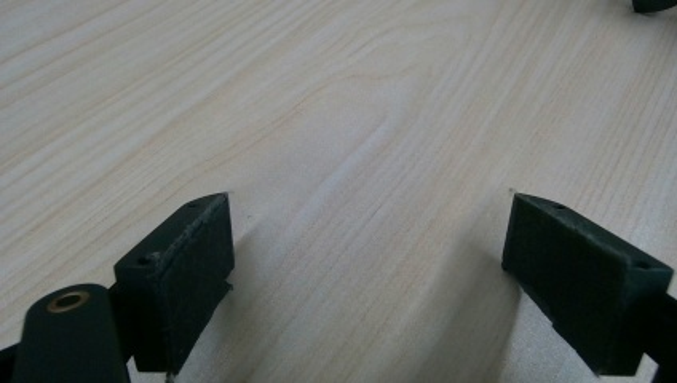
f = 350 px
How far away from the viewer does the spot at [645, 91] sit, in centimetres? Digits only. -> 13.6
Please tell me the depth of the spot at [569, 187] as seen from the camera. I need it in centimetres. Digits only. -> 11.5
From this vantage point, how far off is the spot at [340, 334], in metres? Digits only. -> 0.094
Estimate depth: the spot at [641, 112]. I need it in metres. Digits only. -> 0.131
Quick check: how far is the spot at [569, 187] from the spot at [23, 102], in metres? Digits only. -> 0.201
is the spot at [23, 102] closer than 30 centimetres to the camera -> Yep.
